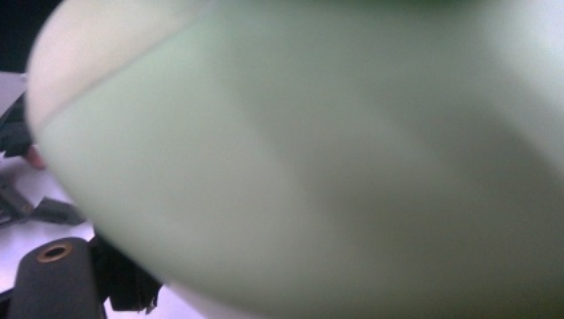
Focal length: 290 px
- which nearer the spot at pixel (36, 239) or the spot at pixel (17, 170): The spot at pixel (36, 239).
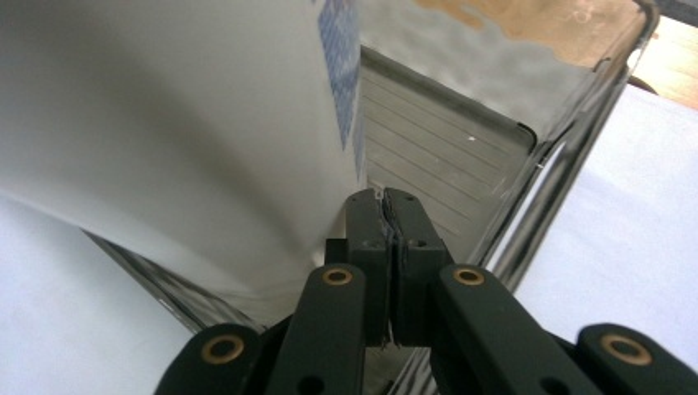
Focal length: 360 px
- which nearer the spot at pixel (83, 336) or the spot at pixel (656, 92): The spot at pixel (83, 336).
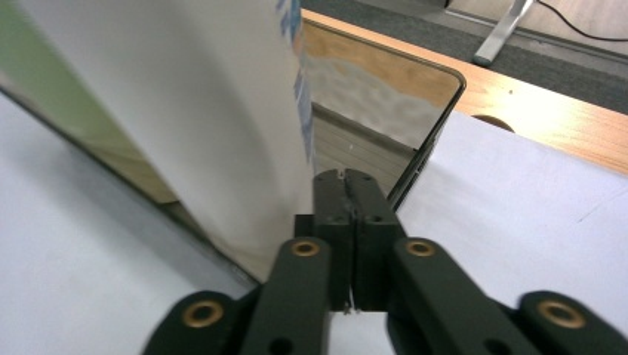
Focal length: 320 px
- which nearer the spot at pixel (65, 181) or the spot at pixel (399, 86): The spot at pixel (399, 86).
